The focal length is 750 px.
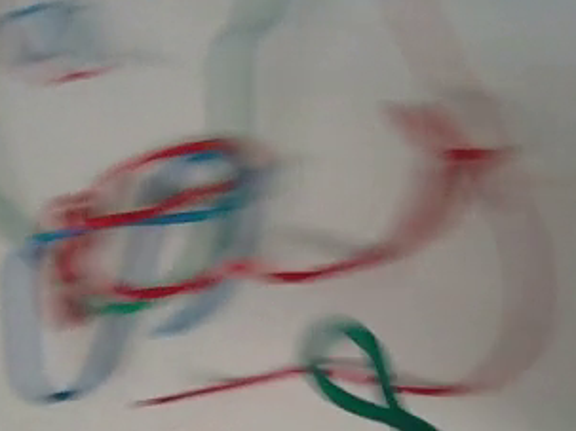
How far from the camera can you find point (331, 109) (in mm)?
216

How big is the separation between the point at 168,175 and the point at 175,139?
0.011 metres

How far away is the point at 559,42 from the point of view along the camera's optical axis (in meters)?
0.192

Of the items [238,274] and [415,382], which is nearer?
[415,382]

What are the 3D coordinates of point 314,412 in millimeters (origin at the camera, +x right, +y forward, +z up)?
(7, 198, -54)

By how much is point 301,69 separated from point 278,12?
21mm

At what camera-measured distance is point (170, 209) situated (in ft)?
0.763

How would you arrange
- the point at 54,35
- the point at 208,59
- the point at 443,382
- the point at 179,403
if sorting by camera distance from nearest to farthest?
the point at 443,382 < the point at 179,403 < the point at 208,59 < the point at 54,35

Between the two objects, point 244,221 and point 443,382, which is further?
point 244,221

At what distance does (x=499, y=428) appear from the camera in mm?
177

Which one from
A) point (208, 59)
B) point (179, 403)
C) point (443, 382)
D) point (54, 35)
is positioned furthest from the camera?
point (54, 35)

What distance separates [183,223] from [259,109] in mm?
41

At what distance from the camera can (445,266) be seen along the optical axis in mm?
192

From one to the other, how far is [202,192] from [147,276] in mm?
31

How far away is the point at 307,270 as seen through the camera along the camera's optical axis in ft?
0.684

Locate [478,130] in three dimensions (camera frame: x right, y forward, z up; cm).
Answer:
(4.9, 19.6, 2.2)

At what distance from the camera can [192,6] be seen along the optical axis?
0.245 metres

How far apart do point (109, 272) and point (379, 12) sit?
11.3 cm

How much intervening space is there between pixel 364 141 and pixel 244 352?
6.8cm

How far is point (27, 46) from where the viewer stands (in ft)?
0.896

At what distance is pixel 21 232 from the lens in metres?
0.257

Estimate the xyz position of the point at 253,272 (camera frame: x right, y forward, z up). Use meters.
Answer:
(-0.010, 0.215, -0.017)

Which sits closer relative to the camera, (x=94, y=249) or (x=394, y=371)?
(x=394, y=371)
